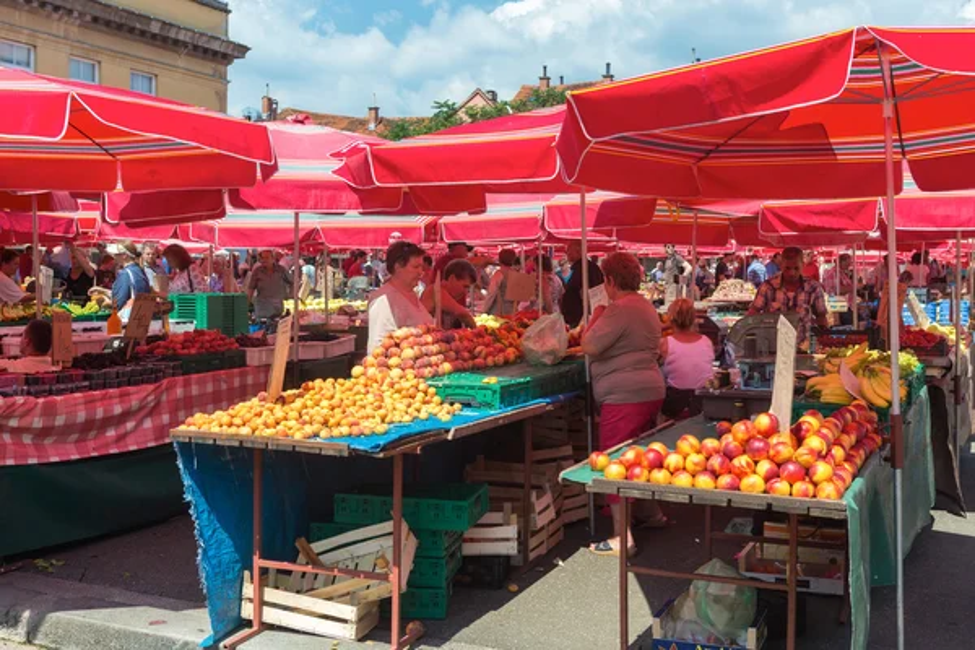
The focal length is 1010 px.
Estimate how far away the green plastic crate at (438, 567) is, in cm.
575.0
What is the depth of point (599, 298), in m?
7.891
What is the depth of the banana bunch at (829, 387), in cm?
583.6
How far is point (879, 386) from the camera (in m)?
5.793
